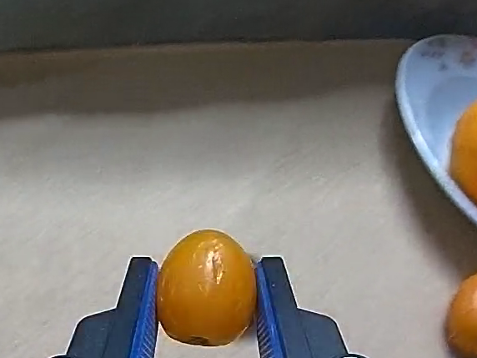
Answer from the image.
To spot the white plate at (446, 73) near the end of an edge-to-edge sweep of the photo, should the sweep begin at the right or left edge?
Left.
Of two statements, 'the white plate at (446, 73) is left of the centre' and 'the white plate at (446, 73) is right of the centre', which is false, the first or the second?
The first.
